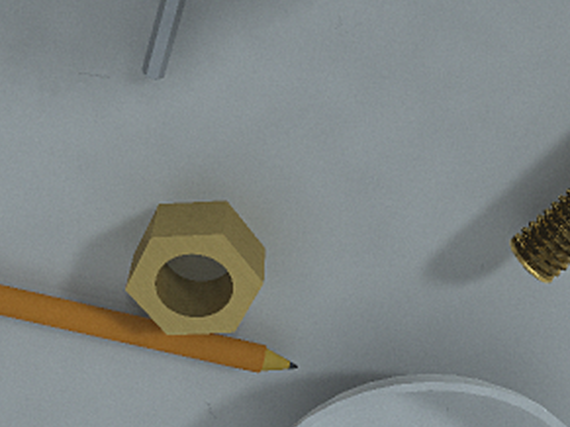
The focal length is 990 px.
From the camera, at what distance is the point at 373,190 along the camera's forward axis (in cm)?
26.7

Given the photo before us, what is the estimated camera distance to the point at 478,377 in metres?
0.30

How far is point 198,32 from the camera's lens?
0.24m

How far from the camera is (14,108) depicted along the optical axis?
0.838 ft

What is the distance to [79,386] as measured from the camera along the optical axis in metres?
0.30

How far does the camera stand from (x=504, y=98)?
0.829 feet

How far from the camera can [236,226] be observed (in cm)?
26.5
